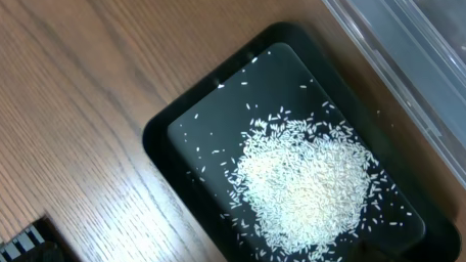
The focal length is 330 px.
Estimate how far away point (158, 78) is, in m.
0.36
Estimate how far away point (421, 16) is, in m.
0.32
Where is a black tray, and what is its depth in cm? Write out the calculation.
Location: (192, 133)
Edges: (221, 250), (379, 130)
Size in pixels = sqrt((379 - 221)**2 + (250 - 130)**2) = 198 px
Physical size ~ 20.3 cm
Depth = focal length * physical size / size in pixels = 330 * 20.3 / 198 = 33.8 cm
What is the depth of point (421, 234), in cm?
33.6
